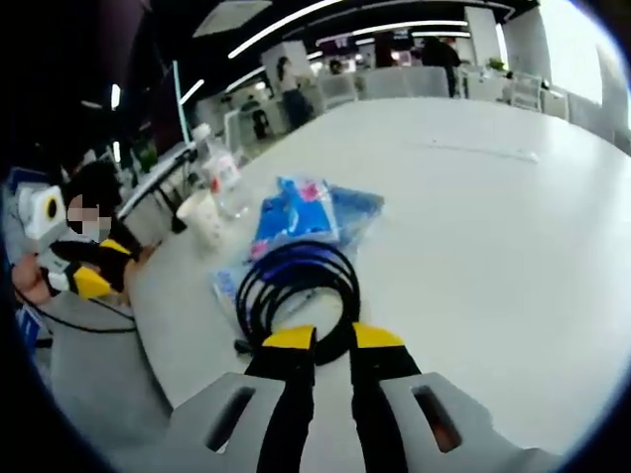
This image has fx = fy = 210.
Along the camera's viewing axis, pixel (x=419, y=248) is twenty centimetres out.
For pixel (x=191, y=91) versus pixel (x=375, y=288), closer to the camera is pixel (x=375, y=288).
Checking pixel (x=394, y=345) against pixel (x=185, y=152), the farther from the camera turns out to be pixel (x=185, y=152).
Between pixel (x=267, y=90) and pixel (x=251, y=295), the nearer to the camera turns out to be pixel (x=251, y=295).
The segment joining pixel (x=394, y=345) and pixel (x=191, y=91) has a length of five hundred nine centimetres.
